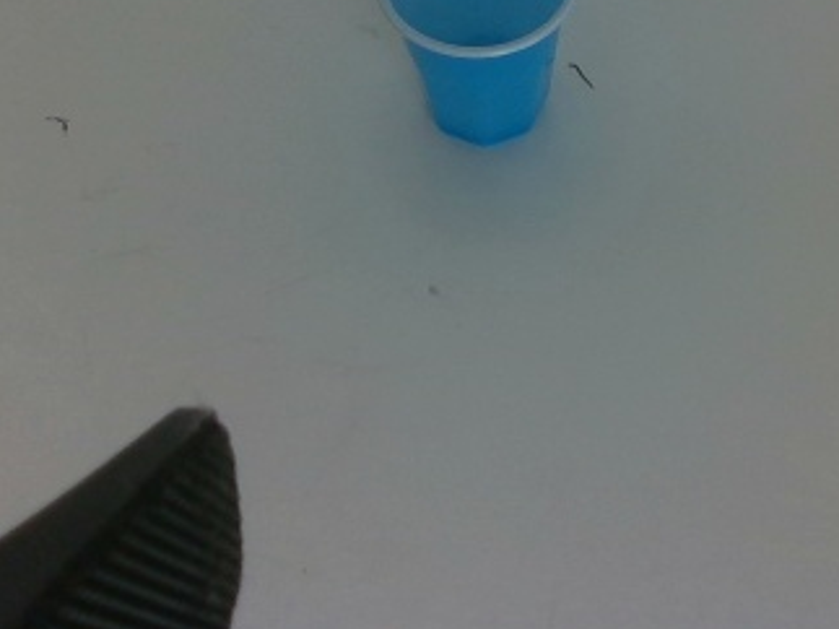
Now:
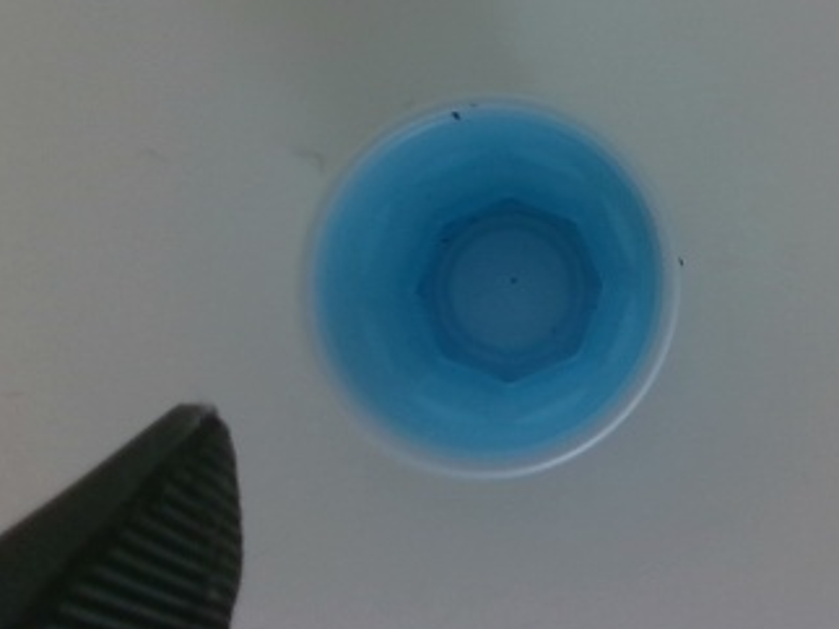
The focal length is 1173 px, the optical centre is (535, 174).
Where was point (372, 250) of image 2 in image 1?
[407, 21]
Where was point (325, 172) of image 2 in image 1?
[374, 41]
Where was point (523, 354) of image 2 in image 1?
[491, 135]
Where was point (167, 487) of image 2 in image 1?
on the gripper
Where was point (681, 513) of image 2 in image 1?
[588, 218]
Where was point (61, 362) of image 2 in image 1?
[196, 133]
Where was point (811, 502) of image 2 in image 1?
[670, 212]
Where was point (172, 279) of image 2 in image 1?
[273, 92]
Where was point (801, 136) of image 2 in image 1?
[664, 28]
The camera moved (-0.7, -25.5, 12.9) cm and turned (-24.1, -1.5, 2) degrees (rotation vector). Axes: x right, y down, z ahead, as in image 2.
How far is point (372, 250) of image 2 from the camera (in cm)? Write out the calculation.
Match in image 1: (407, 21)
Lens distortion: small
Without the rotation = (407, 21) rotated by (24.1, 1.5, -2) degrees = (405, -539)
Disparity in y = -539 − 250 = -789 px
Pixels from centre = -539 − 174 = -713 px
Depth = (focal length × move down − pixels from centre × move ahead) / disparity = (1173 × (-25.5) − (-713) × 12.9) / (-789) = (-29911.5 − (-9197.7)) / (-789) = -20713.8 / (-789) = 26.3 cm
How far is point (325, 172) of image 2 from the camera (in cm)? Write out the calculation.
Match in image 1: (374, 41)
Lens distortion: small
Without the rotation = (374, 41) rotated by (24.1, 1.5, -2) degrees = (369, -511)
Disparity in y = -511 − 172 = -683 px
Pixels from centre = -511 − 174 = -685 px
Depth = (focal length × move down − pixels from centre × move ahead) / disparity = (1173 × (-25.5) − (-685) × 12.9) / (-683) = (-29911.5 − (-8836.5)) / (-683) = -21075 / (-683) = 30.9 cm
